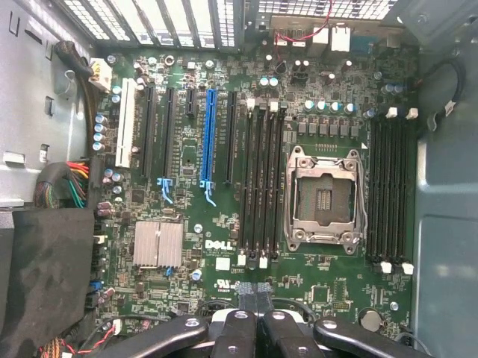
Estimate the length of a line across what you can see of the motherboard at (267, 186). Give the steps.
Physical size ≈ 30.3 cm
Edge pixels: (103, 182), (413, 191)
Size in pixels = √((413 - 103)² + (191 - 182)²) = 310 px
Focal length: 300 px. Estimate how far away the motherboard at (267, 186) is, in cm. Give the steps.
Distance from the camera = focal length × physical size / size in pixels = 300 × 30.3 / 310 = 29.3 cm
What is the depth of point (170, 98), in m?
0.287
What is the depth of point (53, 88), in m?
0.238
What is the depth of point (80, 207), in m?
0.262
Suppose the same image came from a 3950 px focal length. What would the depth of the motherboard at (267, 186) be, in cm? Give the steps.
Distance from the camera = focal length × physical size / size in pixels = 3950 × 30.3 / 310 = 386.1 cm
